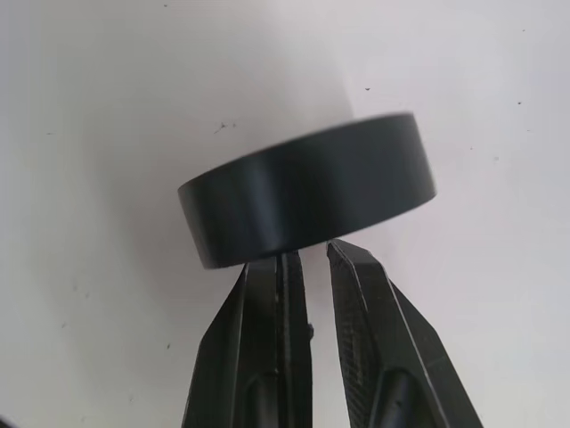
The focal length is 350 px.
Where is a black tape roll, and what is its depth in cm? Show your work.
Location: (228, 207)
Edge pixels: (291, 141), (323, 241)
Size in pixels = √((323 − 291)² + (241 − 141)²) = 105 px
Actual size ≈ 2.1 cm
Distance from the camera = focal length × actual size ÷ size in pixels = 350 × 2.1 ÷ 105 = 7.0 cm
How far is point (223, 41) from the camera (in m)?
0.10
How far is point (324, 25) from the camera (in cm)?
10.1
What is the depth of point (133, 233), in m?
0.10
